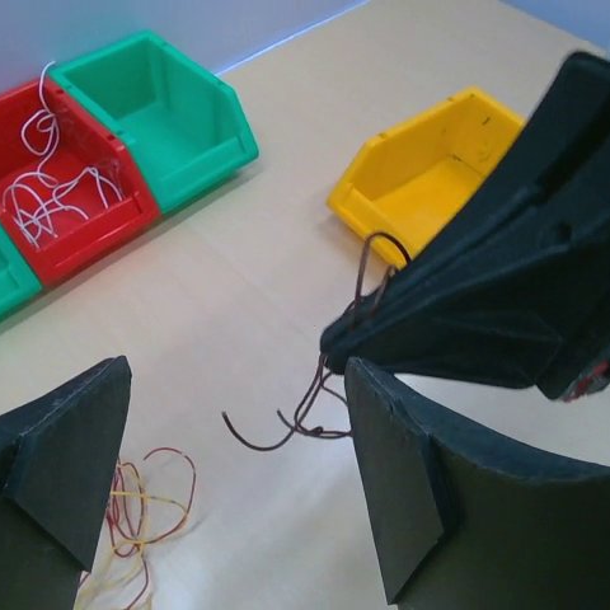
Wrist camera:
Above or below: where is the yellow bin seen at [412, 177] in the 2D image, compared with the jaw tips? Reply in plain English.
The yellow bin seen at [412, 177] appears above the jaw tips in the 2D image.
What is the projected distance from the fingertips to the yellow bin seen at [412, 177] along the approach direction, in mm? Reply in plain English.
341 millimeters forward.
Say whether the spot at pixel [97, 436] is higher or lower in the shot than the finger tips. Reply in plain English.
The spot at pixel [97, 436] is lower in the shot.
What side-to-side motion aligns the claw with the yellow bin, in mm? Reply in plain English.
Just about 166 millimeters right.
